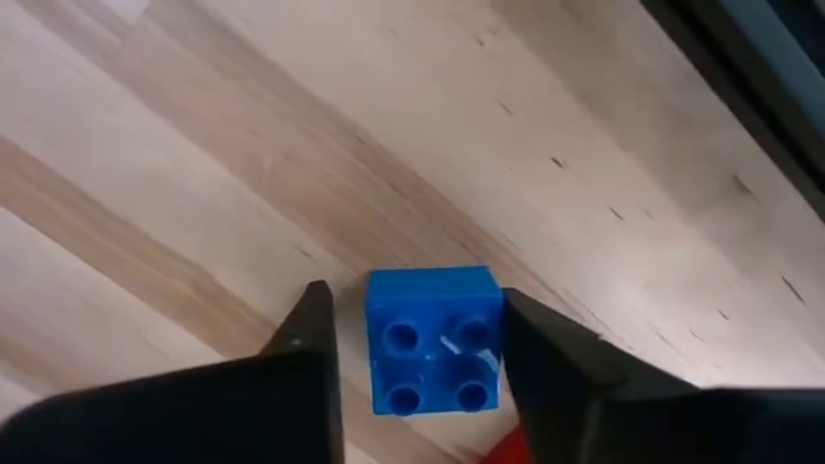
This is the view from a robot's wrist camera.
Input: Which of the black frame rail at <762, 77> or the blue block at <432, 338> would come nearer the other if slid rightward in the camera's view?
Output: the blue block
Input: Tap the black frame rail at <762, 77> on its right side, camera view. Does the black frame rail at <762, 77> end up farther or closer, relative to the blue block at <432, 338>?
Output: closer
